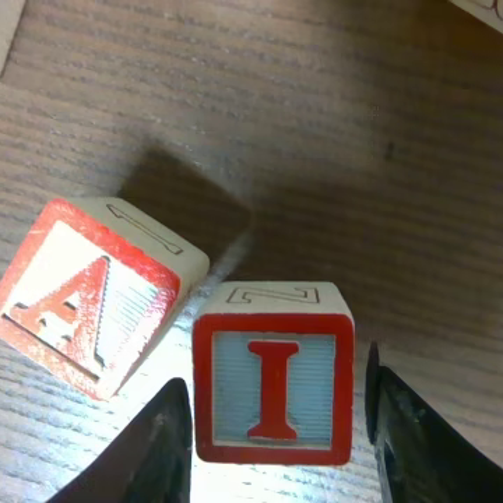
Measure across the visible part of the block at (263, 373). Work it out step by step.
Real size ≈ 2.9 cm
Endpoints: (194, 373), (351, 373)
Apparent size = 351 - 194 = 157 px
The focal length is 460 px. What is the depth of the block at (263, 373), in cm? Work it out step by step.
Depth = focal length · real size / apparent size = 460 · 2.9 / 157 = 8.5 cm
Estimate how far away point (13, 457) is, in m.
0.122
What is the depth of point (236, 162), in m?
0.111
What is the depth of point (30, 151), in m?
0.113
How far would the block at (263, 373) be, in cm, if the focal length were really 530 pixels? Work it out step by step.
Depth = focal length · real size / apparent size = 530 · 2.9 / 157 = 9.8 cm
